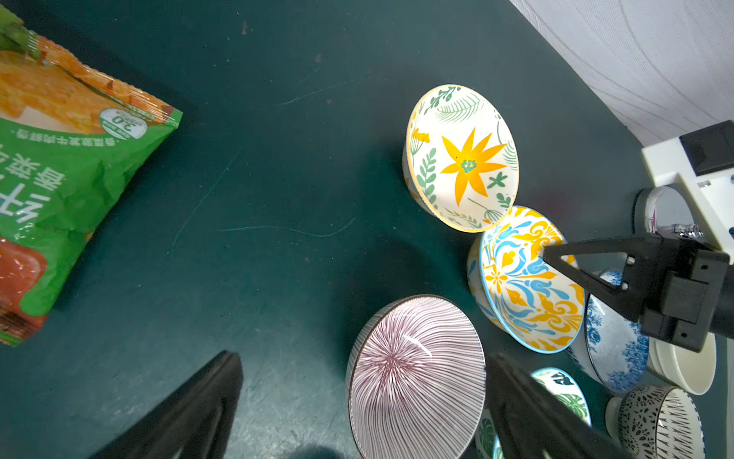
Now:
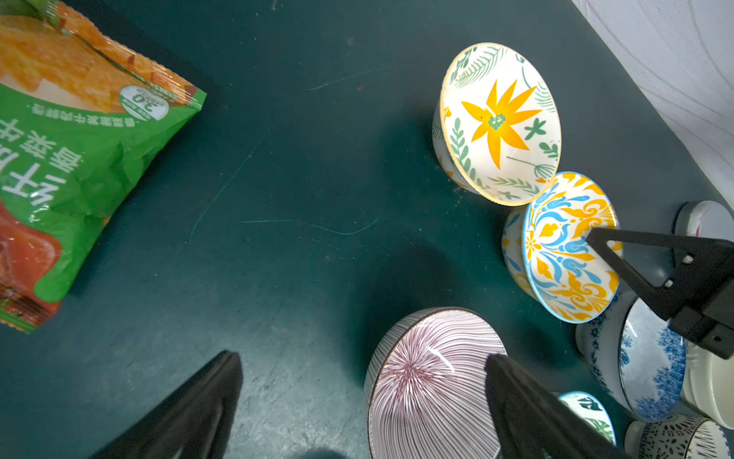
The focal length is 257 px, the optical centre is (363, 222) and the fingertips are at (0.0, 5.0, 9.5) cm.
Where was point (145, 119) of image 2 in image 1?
[125, 138]
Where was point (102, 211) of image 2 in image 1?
[85, 226]
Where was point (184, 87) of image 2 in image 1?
[161, 108]
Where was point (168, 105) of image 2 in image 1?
[146, 124]
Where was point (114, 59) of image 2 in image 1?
[93, 86]
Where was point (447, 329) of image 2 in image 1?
[424, 318]
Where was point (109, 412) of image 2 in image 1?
[97, 423]
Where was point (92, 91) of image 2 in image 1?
[73, 115]
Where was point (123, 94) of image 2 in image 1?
[103, 117]
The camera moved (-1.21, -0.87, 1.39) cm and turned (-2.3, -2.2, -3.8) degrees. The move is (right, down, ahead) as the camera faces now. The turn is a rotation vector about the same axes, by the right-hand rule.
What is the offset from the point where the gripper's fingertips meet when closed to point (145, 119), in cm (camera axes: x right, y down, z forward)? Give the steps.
Same point in image 1: (125, 138)
Lens distortion: small
Without the rotation = (125, 138) rotated by (2.3, 2.2, 3.8) degrees = (146, 114)
Parallax in y = 114 - 119 = -5 px, too small to triangulate
Depth ≈ 13.9 cm
Right of the camera ≈ -11.8 cm
Down from the camera ≈ -5.3 cm
Offset = (right, down, depth) - fingertips = (-11.8, -5.3, 13.9) - (0.0, 5.0, 9.5) = (-11.8, -10.3, 4.4) cm
Would closing now pinch that exact spot? no
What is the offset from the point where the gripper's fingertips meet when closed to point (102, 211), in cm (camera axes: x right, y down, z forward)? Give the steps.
Same point in image 1: (85, 226)
Lens distortion: small
Without the rotation = (85, 226) rotated by (2.3, 2.2, 3.8) degrees = (106, 198)
Parallax in y = 198 - 211 = -13 px
Pixels from centre = 198 - 222 = -24 px
Depth = (focal length × move down - pixels from centre × move ahead) / parallax = (257 × (-0.87) - (-24) × 1.39) / (-13) = (-223.59 - (-33.36)) / (-13) = -190.23 / (-13) = 14.6 cm
Right of the camera = (x - centre x) × depth / focal length = (102 - 363) × 14.6 / 257 = -14.8 cm
Down from the camera = (y - centre y) × depth / focal length = (211 - 222) × 14.6 / 257 = -0.6 cm
Offset = (right, down, depth) - fingertips = (-14.8, -0.6, 14.6) - (0.0, 5.0, 9.5) = (-14.8, -5.6, 5.1) cm
Would closing now pinch that exact spot? no
